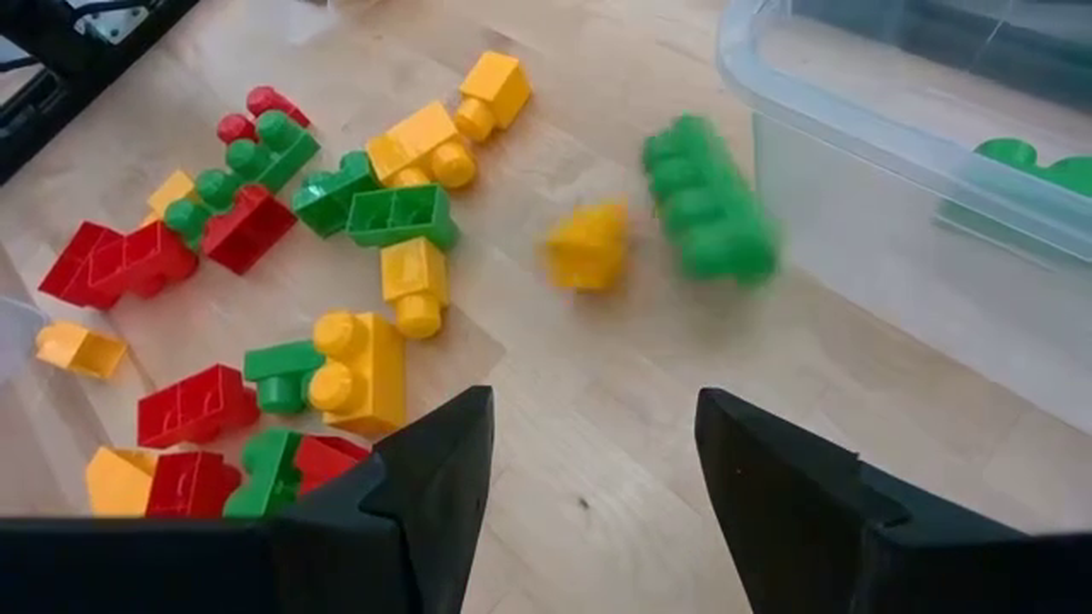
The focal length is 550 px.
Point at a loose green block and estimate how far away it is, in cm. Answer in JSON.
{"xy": [710, 200], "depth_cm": 27.8}
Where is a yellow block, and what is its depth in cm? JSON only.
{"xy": [589, 248], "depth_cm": 29.6}
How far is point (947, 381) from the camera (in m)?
0.265
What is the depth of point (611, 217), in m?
0.306
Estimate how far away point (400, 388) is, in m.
0.337
